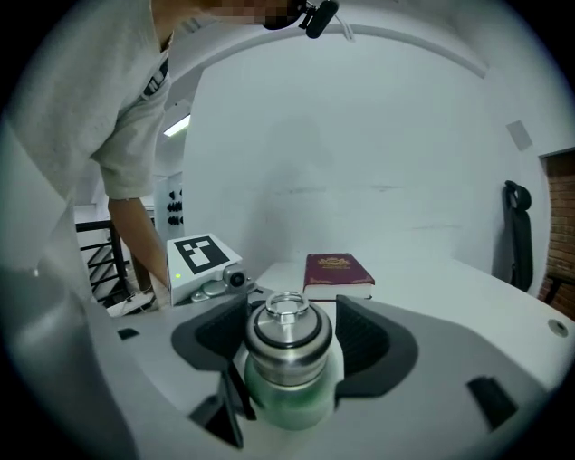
[INFO] the cup depth (from camera): 5.5cm
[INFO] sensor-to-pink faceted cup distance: not in frame
